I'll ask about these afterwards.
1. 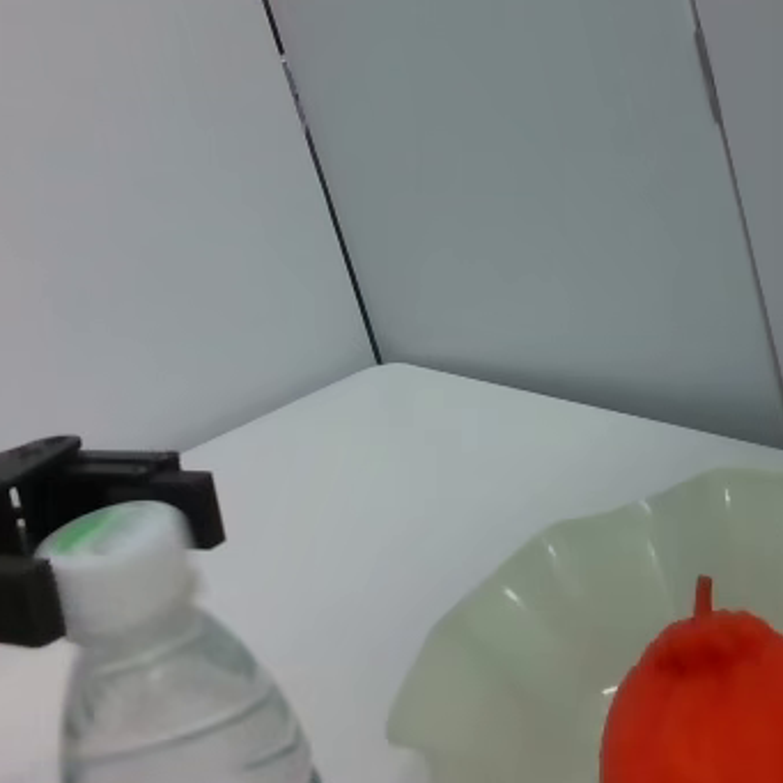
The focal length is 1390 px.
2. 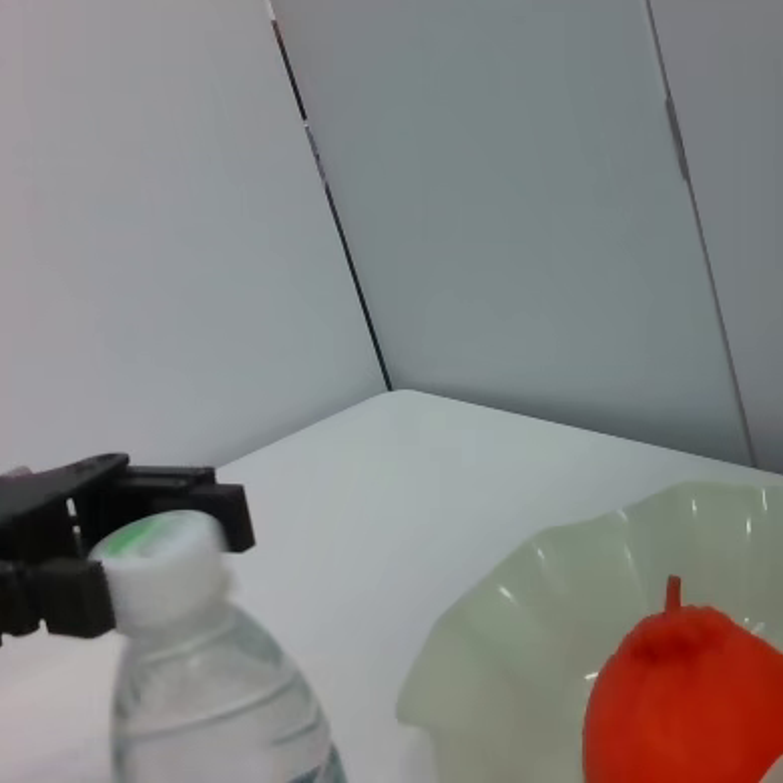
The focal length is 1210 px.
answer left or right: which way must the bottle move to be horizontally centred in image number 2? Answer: right
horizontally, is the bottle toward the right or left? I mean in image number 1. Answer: left
